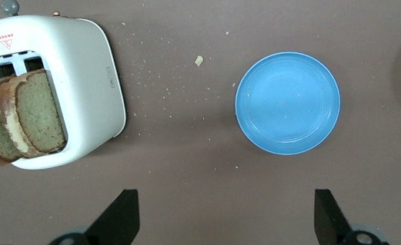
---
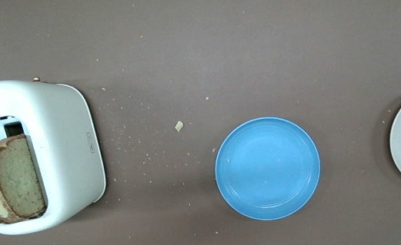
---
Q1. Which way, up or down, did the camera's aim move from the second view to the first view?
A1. down

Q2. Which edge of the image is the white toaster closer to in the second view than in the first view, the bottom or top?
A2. bottom

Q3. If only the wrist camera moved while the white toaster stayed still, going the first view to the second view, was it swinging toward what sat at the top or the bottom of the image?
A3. the top

